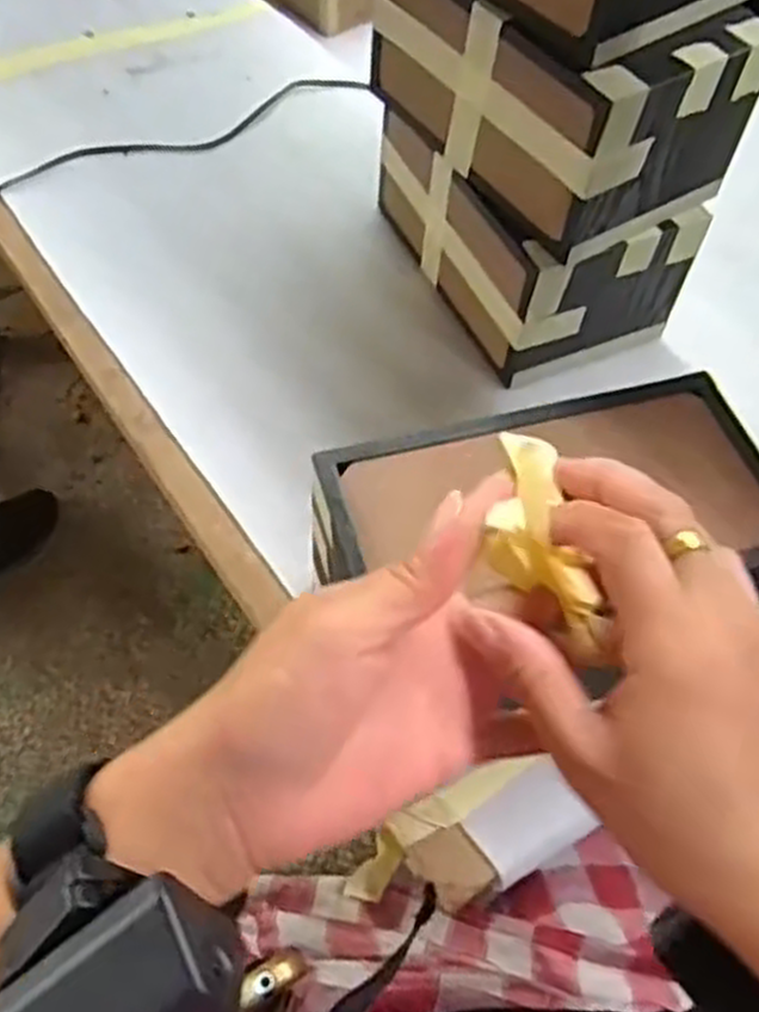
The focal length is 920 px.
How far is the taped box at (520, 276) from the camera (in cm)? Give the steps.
Opposite edges: (378, 177), (699, 251)
Real size ≈ 23.7 cm
Apparent size = √((699 − 378)² + (251 − 177)²) = 329 px
Depth = focal length × real size ÷ apparent size = 920 × 23.7 ÷ 329 = 66.3 cm
